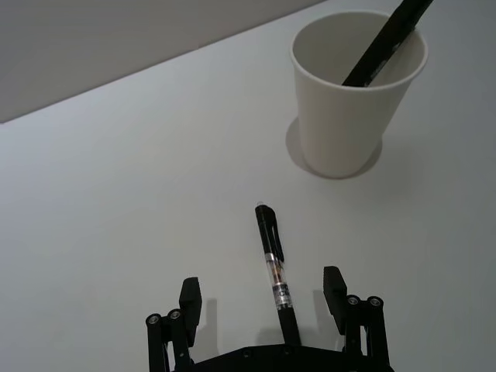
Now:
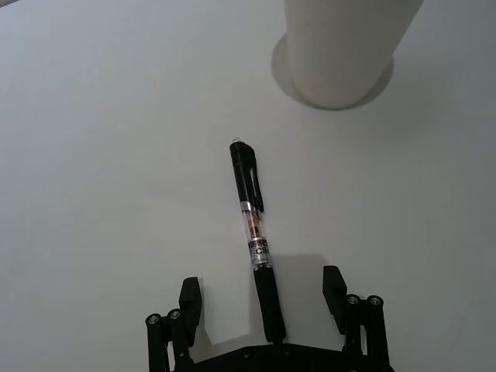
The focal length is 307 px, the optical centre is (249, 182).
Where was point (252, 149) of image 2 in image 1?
[273, 211]
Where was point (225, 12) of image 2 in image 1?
[248, 101]
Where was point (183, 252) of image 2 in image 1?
[218, 295]
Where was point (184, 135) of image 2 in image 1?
[217, 198]
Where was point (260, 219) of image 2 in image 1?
[281, 267]
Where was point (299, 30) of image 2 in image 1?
[309, 124]
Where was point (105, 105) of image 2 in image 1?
[152, 174]
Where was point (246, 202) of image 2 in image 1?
[270, 254]
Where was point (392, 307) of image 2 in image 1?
[394, 343]
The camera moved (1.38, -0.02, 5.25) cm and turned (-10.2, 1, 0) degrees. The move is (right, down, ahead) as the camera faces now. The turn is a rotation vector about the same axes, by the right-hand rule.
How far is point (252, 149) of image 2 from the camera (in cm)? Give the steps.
Same point in image 1: (273, 211)
Lens distortion: small
With the camera's turn undone = (273, 211) rotated by (10.2, -1, 0) degrees = (268, 156)
Parallax in x = 268 − 252 = 16 px
Pixels from centre = 268 − 249 = 19 px
Depth = (focal length × move right − pixels from centre × move ahead) ÷ parallax = (307 × 1.38 − 19 × 5.25) ÷ 16 = (423.66 − 99.75) ÷ 16 = 323.91 ÷ 16 = 20.2 cm
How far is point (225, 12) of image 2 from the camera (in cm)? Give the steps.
Same point in image 1: (248, 101)
Lens distortion: small
With the camera's turn undone = (248, 101) rotated by (10.2, -1, 0) degrees = (242, 39)
Parallax in y = 39 − 12 = 27 px
Pixels from centre = 39 − 182 = -143 px
Depth = (focal length × move down − pixels from centre × move ahead) ÷ parallax = (307 × (-0.02) − (-143) × 5.25) ÷ 27 = (-6.14 − (-750.75)) ÷ 27 = 744.61 ÷ 27 = 27.6 cm
